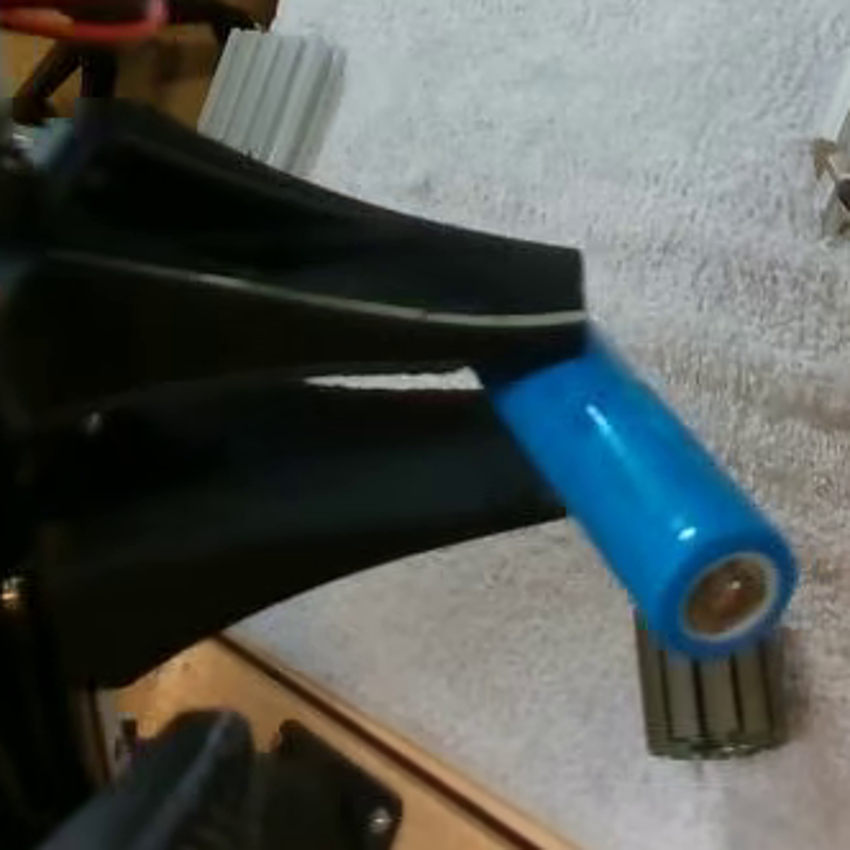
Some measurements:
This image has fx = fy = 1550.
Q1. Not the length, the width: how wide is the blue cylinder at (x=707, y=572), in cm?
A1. About 1.7 cm.

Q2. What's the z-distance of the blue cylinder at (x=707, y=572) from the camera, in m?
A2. Approximately 0.172 m.

